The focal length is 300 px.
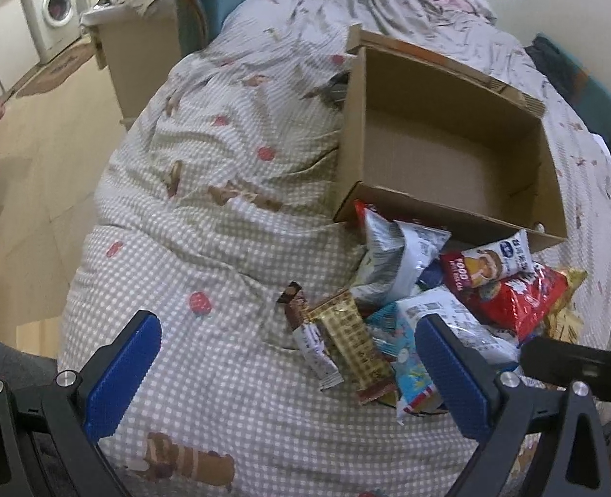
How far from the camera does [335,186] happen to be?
0.331m

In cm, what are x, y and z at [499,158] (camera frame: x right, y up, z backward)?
(31.0, 13.6, -38.7)

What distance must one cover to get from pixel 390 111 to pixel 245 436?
0.403 m

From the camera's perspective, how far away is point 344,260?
0.266 metres

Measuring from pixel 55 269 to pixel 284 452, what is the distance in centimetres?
95.7

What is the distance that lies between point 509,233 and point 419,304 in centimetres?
15.1

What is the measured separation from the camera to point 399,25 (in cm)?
72.5

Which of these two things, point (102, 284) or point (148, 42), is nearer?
point (102, 284)

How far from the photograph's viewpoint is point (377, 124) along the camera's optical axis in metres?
0.367

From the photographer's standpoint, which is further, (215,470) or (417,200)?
(417,200)

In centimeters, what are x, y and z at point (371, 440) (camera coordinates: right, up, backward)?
(5.4, -15.1, -19.5)

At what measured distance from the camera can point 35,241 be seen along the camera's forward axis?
740 mm

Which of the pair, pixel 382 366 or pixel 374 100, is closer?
pixel 382 366

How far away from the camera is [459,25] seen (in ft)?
2.892

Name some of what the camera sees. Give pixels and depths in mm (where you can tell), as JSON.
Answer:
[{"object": "gold-wrapped bar", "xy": [354, 340], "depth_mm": 229}, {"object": "red packet", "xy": [514, 297], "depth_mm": 216}, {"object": "checked quilt", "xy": [208, 258], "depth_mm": 261}, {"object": "cardboard box", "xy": [446, 209], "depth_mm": 237}, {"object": "brown-and-white bar", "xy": [310, 340], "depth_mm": 223}, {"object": "washing machine", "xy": [53, 10]}]

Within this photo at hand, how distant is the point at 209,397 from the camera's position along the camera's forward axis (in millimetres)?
192

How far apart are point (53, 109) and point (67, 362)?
1743mm

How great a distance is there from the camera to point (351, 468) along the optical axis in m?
0.181
